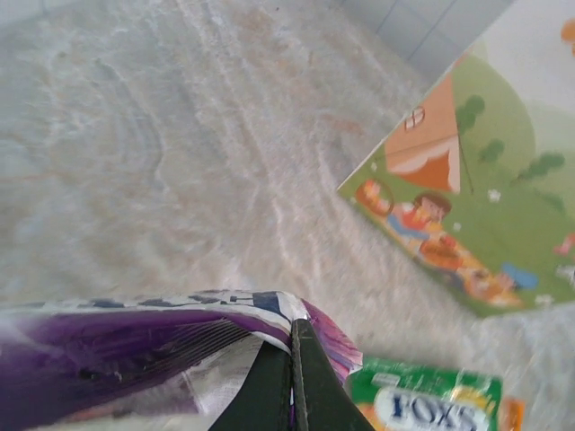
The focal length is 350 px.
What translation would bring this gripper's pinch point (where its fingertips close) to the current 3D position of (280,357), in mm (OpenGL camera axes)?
(-3, 4, 24)

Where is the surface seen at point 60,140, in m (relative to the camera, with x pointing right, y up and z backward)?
(-0.205, 0.070, -0.317)

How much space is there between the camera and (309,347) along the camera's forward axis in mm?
75

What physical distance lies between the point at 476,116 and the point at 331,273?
184 mm

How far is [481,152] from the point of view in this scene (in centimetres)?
24.8

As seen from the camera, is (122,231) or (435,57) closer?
(122,231)

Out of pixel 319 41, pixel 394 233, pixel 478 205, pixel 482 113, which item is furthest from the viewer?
pixel 319 41

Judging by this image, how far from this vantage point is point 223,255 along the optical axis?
0.32 meters

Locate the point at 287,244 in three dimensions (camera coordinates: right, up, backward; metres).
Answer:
(0.001, -0.027, -0.343)

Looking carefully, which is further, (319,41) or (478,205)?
(319,41)

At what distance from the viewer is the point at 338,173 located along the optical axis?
396 millimetres

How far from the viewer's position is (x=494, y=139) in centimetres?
23.6

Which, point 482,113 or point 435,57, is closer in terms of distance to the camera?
point 482,113

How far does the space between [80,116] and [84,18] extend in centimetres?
13.1

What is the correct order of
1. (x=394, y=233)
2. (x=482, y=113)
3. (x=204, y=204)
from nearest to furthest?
1. (x=482, y=113)
2. (x=204, y=204)
3. (x=394, y=233)

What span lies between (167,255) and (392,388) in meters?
0.22

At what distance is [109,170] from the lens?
319mm

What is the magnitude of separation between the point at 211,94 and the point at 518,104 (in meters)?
0.29

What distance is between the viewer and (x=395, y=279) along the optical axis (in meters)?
0.36

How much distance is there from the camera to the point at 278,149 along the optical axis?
1.262 ft

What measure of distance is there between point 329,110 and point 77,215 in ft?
0.97

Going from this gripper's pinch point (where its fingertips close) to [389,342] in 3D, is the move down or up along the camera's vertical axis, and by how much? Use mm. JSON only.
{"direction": "down", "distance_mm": 86}

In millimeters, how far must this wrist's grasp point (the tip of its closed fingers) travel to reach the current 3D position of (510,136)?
215

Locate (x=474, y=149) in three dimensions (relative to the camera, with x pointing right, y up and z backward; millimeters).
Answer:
(135, 48, -250)

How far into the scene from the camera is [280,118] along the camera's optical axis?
0.40 metres

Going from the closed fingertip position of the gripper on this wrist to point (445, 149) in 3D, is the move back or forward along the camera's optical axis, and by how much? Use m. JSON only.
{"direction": "forward", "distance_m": 0.169}

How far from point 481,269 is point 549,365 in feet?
0.54
